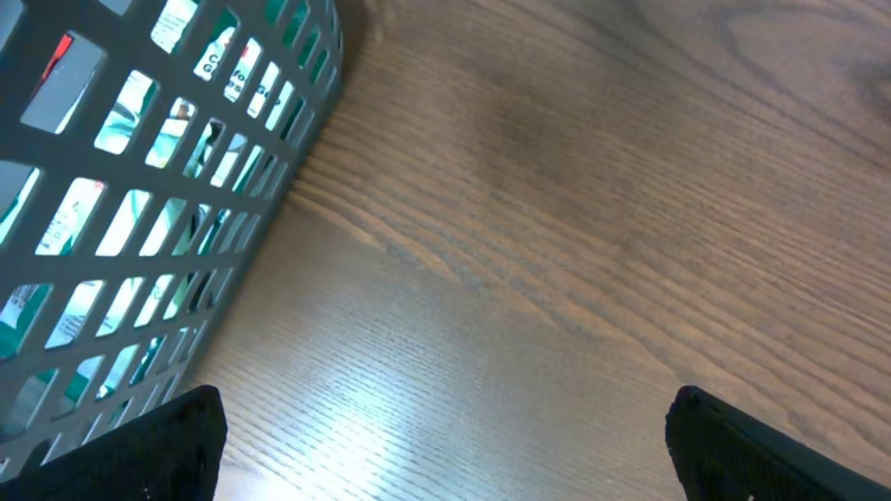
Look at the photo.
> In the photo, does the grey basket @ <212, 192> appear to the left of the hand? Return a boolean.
true
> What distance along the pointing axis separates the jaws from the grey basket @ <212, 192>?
Roughly 0.141 metres.
